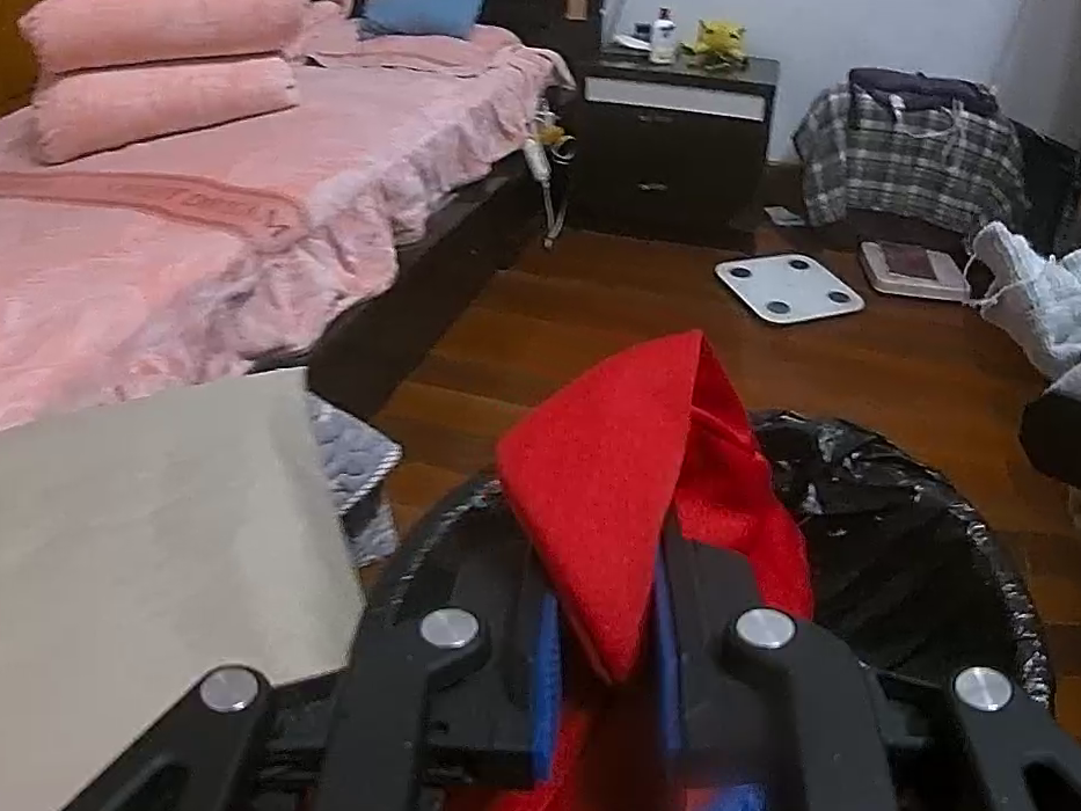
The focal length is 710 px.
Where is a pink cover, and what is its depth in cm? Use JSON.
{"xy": [93, 108], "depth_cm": 108.8}
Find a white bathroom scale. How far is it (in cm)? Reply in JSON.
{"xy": [788, 286], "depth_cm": 169.9}
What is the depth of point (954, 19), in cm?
173.3
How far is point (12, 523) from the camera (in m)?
0.334
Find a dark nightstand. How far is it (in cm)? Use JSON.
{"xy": [672, 139], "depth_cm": 176.4}
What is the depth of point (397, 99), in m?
1.427
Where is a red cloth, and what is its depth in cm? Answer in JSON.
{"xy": [647, 432], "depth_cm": 10.7}
